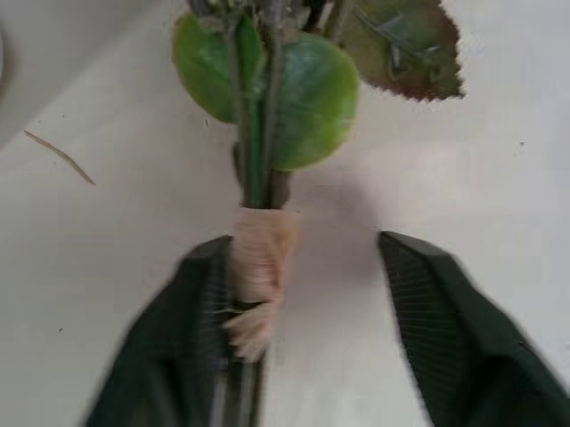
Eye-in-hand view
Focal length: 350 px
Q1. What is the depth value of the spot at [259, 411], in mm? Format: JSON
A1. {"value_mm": 97}

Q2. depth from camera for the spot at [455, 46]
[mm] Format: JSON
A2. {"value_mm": 91}

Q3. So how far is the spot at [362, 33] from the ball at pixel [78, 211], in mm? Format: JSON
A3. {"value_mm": null}

